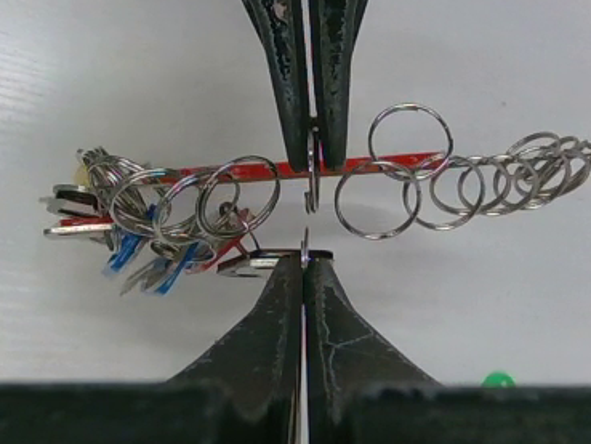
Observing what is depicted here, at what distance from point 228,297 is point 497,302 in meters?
0.141

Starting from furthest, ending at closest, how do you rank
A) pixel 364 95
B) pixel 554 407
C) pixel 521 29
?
1. pixel 521 29
2. pixel 364 95
3. pixel 554 407

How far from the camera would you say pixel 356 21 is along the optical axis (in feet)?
0.430

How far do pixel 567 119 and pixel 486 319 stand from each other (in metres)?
0.128

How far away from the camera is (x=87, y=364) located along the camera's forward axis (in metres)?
0.239

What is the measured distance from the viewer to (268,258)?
16.6 cm

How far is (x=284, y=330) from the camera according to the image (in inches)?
3.83

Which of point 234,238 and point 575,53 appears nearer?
point 234,238

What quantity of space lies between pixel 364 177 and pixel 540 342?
13.1cm

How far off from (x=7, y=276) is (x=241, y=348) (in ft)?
0.560

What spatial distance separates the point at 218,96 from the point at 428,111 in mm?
105

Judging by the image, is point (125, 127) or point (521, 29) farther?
point (521, 29)

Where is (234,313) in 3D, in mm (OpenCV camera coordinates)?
(-25, 38, 263)

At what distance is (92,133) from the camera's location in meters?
0.248

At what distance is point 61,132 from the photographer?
0.244 m

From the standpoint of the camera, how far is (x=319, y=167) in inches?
6.15

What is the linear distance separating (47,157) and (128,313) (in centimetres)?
6.7

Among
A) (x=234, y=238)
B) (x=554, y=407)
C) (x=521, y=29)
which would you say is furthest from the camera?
(x=521, y=29)

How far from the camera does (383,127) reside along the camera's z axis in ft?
0.986

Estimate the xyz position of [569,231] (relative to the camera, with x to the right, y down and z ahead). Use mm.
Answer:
(151, 5, 340)

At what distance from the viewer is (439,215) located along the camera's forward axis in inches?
12.13

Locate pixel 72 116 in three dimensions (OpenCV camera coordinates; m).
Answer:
(-0.087, -0.042, 0.246)

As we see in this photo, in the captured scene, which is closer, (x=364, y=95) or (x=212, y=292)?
(x=212, y=292)
